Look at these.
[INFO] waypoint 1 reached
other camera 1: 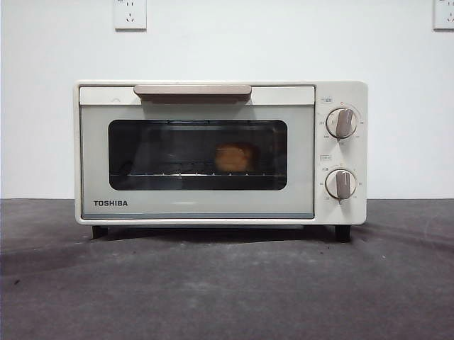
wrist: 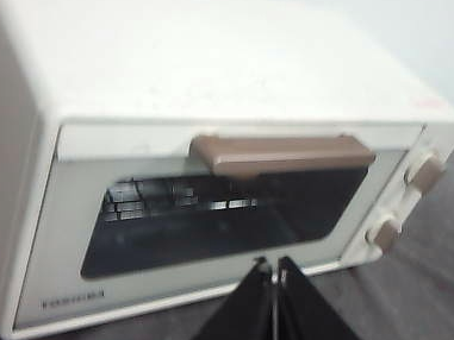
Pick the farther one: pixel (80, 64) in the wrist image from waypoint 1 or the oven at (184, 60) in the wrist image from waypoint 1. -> oven at (184, 60) in the wrist image from waypoint 1
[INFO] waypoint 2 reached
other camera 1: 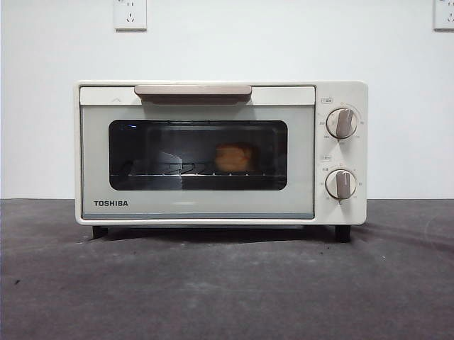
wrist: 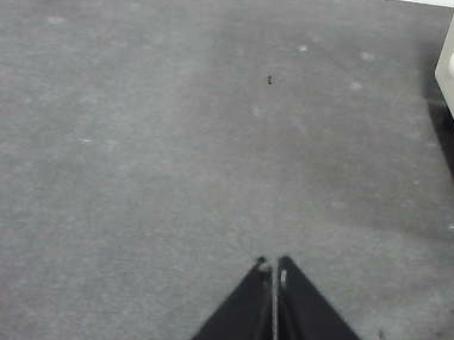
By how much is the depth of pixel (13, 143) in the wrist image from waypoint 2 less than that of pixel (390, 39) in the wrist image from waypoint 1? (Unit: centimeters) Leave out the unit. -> 73.8
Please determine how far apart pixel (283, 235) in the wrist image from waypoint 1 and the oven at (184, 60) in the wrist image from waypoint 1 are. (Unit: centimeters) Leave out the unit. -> 18.0
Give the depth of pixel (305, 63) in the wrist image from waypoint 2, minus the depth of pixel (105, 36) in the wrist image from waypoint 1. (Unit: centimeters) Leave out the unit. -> 16.0
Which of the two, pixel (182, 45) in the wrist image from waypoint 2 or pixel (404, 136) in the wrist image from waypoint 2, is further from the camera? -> pixel (182, 45) in the wrist image from waypoint 2
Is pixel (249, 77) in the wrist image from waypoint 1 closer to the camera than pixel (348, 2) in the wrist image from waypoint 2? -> Yep.
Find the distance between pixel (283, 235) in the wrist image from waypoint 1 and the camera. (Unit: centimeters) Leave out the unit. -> 45.4
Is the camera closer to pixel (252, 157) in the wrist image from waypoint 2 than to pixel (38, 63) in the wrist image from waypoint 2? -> Yep.
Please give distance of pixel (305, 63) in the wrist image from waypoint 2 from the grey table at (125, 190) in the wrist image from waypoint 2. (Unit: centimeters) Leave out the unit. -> 24.3
